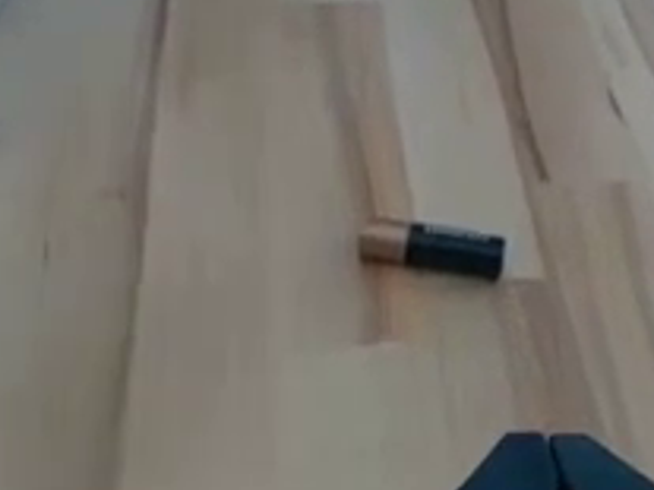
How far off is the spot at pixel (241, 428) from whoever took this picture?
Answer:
about 0.298 metres
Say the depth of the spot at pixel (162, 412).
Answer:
about 0.302 metres
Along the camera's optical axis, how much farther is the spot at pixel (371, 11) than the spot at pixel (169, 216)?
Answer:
about 0.101 metres
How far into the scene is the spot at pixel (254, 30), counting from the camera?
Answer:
about 0.450 metres
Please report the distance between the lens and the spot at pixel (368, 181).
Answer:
about 0.378 metres
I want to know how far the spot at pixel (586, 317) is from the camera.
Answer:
about 0.330 metres
